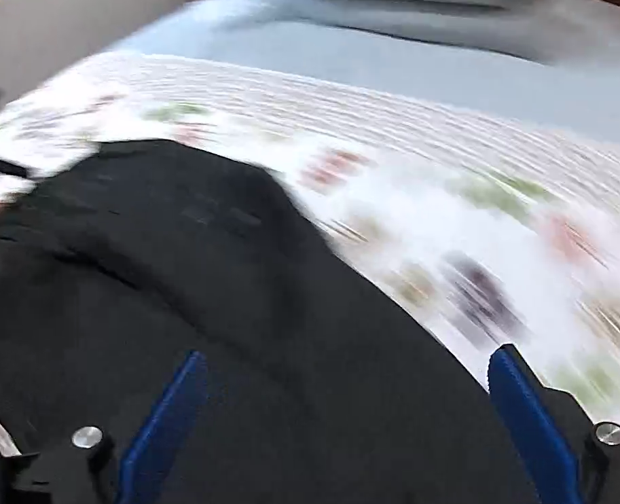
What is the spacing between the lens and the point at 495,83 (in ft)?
2.32

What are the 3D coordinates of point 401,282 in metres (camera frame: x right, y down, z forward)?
(0.093, 0.031, 0.419)

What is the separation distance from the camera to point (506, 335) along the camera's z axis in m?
0.36

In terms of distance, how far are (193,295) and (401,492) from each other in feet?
0.77

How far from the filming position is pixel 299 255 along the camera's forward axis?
37.4cm

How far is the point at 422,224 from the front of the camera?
47.4cm

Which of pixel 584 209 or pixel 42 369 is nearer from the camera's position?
pixel 42 369

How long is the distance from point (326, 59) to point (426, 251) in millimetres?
602

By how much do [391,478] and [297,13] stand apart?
1.18 meters

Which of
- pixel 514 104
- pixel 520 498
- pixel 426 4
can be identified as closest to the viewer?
pixel 520 498

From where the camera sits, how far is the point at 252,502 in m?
0.26

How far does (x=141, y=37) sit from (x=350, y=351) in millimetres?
1268

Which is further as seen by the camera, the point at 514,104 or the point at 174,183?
the point at 514,104

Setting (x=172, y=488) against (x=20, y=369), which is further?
(x=20, y=369)

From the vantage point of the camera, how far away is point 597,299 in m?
0.36

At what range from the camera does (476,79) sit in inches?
28.50

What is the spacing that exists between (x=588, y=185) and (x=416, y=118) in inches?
11.72

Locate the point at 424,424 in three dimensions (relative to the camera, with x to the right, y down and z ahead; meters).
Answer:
(0.083, 0.128, 0.283)

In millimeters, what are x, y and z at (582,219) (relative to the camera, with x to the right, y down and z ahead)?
(334, -38, 435)

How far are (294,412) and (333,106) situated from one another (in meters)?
0.56

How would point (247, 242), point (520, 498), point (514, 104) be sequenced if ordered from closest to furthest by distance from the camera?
point (520, 498)
point (247, 242)
point (514, 104)

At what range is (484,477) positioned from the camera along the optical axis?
247 mm

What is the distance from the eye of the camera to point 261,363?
1.092 feet
